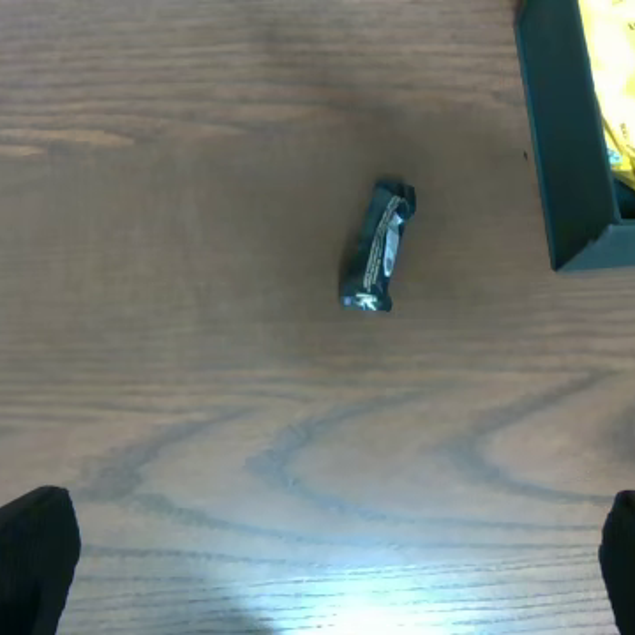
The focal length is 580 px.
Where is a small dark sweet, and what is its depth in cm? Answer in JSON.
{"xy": [367, 279], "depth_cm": 33.4}
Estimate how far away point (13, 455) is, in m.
0.34
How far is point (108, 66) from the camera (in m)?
0.39
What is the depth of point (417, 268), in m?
0.36
